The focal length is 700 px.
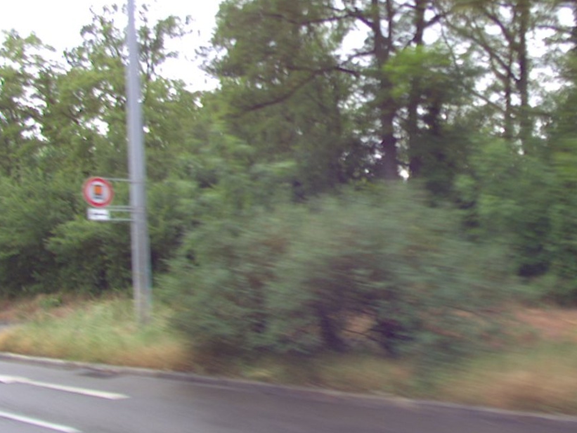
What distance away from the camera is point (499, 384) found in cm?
742

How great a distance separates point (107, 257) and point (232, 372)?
1772cm

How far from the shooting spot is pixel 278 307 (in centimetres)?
1004

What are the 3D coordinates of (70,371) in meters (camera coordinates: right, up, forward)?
(-4.04, -2.82, 13.14)

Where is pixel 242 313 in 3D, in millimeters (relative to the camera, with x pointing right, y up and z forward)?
(-683, -1408, 10395)

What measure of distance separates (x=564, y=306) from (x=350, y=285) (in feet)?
22.1

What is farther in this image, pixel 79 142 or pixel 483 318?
pixel 79 142

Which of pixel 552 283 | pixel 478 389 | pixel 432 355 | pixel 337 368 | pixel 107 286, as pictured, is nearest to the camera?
pixel 478 389

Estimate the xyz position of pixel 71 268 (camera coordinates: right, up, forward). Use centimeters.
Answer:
(-884, -212, 2927)

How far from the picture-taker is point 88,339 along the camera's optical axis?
14362 mm

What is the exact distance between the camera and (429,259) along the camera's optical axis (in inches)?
359

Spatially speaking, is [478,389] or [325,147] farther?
[325,147]

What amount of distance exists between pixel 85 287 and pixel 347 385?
22495 mm

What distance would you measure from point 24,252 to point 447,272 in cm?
2464

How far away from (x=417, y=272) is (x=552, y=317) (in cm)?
585

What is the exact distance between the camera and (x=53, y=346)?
46.9 feet

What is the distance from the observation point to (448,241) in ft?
31.6

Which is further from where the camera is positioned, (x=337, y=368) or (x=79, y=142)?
(x=79, y=142)

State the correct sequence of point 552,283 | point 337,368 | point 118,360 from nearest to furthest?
1. point 337,368
2. point 118,360
3. point 552,283

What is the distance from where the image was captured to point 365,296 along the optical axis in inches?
371

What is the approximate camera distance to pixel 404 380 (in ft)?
27.7

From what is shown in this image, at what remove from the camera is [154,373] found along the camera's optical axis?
38.1ft

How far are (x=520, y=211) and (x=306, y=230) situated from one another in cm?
647
